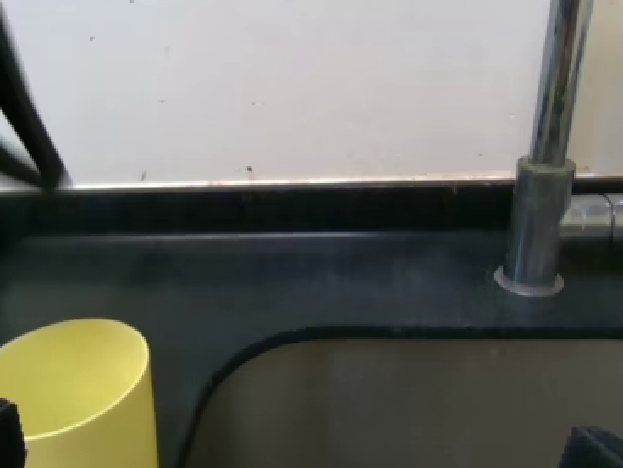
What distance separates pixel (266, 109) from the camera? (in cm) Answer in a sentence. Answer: The depth is 47.9 centimetres.
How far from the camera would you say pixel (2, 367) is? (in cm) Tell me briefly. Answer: 24.1 centimetres from the camera.
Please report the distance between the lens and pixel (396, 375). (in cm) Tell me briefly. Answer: Looks like 39.5 centimetres.
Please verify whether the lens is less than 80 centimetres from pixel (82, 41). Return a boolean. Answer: True
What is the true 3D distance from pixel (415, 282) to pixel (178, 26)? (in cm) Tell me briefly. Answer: Looks like 28.1 centimetres.
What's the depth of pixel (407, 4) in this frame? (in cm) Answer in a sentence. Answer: It's about 43.8 centimetres away.
